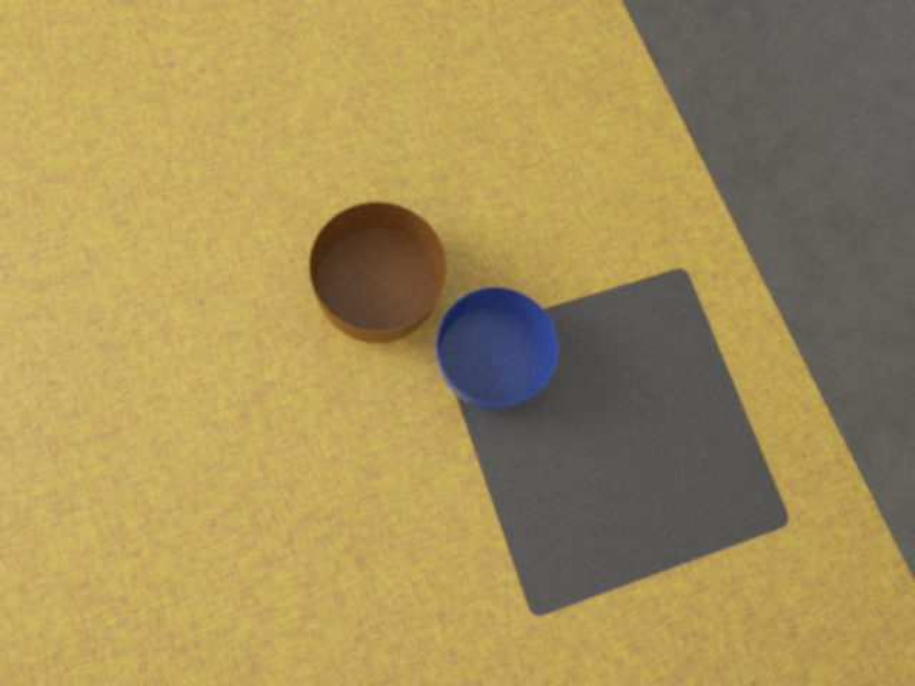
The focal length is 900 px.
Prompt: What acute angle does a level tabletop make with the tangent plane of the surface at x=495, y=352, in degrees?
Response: Around 0°.

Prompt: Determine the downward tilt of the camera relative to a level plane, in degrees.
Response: Around 74°.

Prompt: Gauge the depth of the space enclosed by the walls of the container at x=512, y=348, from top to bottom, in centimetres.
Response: Around 5 cm.

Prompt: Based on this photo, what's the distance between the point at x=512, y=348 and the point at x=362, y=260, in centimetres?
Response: Around 17 cm.

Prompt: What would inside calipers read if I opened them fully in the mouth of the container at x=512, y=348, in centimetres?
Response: Around 11 cm.

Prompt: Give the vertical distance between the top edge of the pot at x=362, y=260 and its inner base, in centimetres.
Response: Around 5 cm.

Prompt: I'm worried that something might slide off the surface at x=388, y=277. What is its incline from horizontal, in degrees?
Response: Around 0°.

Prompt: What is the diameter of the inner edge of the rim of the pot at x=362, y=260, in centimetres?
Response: Around 12 cm.

